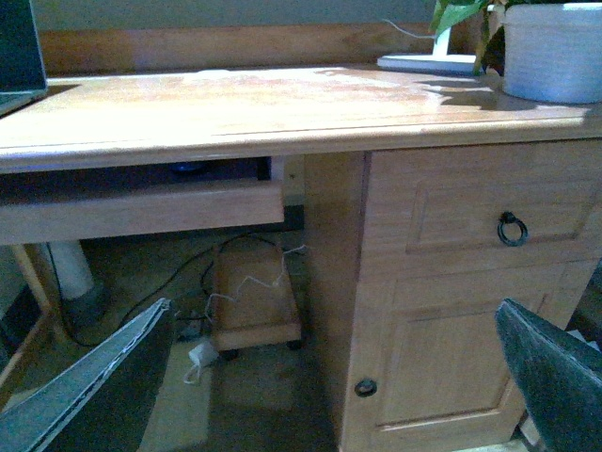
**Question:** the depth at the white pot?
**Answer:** 46.6cm

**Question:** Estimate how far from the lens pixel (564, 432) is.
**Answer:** 7.9cm

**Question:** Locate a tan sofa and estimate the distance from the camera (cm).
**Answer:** tan sofa not found

